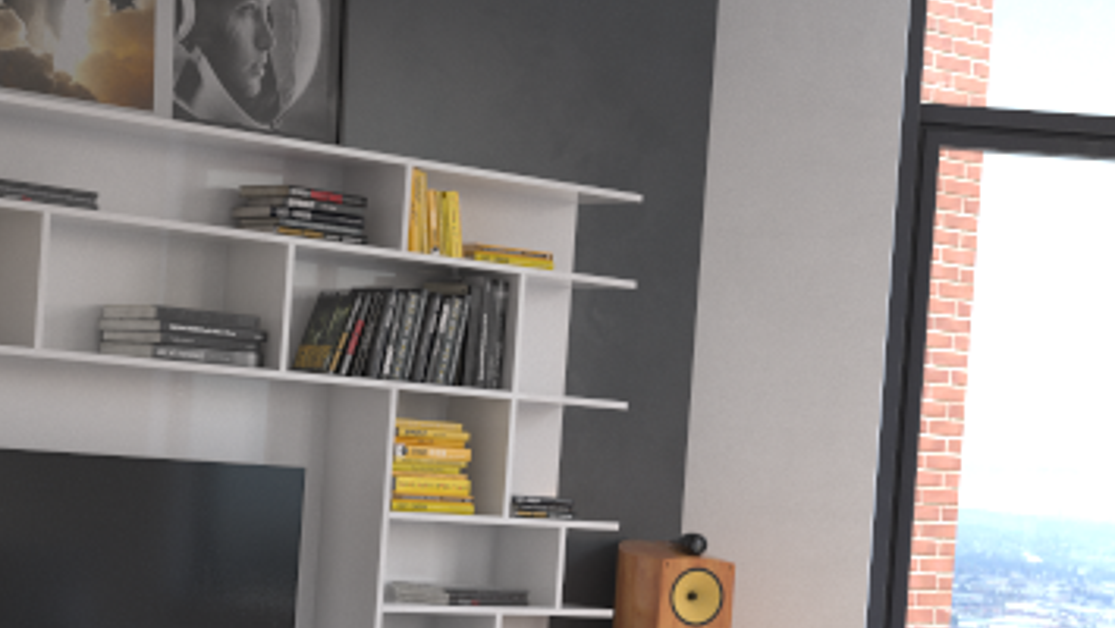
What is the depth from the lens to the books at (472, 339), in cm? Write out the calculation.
Opposite edges: (473, 276), (473, 387)
Physical size parallel to the image plane ~ 30.9 cm
Apparent size = 387 - 276 = 111 px
Focal length ~ 2790 px
Distance = focal length * physical size / apparent size = 2790 * 30.9 / 111 = 776.7 cm
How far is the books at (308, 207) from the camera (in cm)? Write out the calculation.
Opposite edges: (235, 205), (366, 208)
Physical size parallel to the image plane ~ 34.8 cm
Apparent size = sqrt((366 - 235)**2 + (208 - 205)**2) = 131 px
Distance = focal length * physical size / apparent size = 2790 * 34.8 / 131 = 741.2 cm
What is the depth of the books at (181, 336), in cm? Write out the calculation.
Opposite edges: (98, 327), (265, 343)
Physical size parallel to the image plane ~ 43.5 cm
Apparent size = sqrt((265 - 98)**2 + (343 - 327)**2) = 168 px
Distance = focal length * physical size / apparent size = 2790 * 43.5 / 168 = 722.4 cm
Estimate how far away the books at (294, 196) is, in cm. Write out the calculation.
Opposite edges: (236, 191), (368, 201)
Physical size parallel to the image plane ~ 35.1 cm
Apparent size = sqrt((368 - 236)**2 + (201 - 191)**2) = 132 px
Distance = focal length * physical size / apparent size = 2790 * 35.1 / 132 = 741.9 cm
